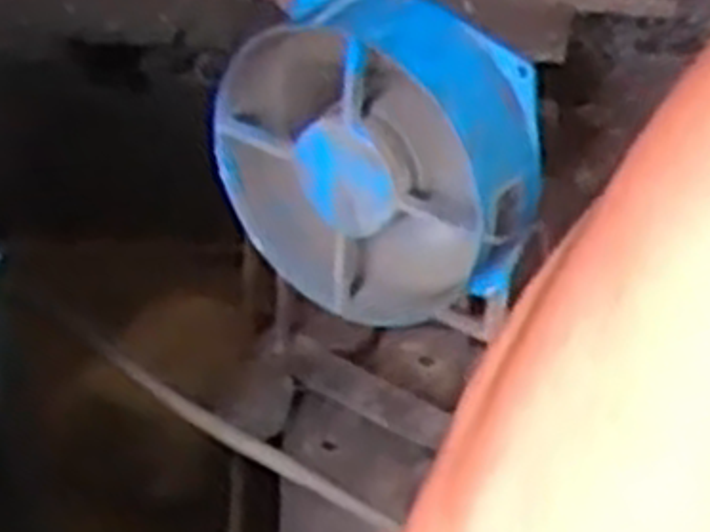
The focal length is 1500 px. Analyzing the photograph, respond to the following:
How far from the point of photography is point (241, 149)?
0.968m

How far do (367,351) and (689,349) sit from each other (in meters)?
0.838

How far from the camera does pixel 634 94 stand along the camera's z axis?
2287 millimetres

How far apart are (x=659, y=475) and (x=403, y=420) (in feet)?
2.529

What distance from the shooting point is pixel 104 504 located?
4.660ft

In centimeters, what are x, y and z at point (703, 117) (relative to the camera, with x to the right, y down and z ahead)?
(7.6, -3.3, 32.3)

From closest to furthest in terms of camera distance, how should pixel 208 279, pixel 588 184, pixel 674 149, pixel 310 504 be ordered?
pixel 674 149
pixel 310 504
pixel 208 279
pixel 588 184

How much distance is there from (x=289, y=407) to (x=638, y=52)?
1304 millimetres

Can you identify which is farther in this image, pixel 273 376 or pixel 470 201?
pixel 273 376

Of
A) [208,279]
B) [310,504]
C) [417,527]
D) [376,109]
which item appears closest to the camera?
[417,527]

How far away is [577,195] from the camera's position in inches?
81.80

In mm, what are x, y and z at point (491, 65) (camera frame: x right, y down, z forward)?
(82, -120, 899)

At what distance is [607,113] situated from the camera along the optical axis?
88.62 inches

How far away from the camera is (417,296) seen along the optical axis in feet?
3.314

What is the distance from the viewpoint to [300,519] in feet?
3.353

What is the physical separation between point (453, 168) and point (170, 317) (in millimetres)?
810

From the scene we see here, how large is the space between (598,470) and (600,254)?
2.03 inches

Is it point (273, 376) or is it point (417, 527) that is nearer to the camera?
point (417, 527)

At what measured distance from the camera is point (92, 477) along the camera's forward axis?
1521 millimetres

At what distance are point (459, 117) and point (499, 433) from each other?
57.8 cm

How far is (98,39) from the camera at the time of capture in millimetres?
1762

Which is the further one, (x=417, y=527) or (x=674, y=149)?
(x=417, y=527)

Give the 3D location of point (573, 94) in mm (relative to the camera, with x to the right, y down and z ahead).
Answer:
(333, -263, 2275)
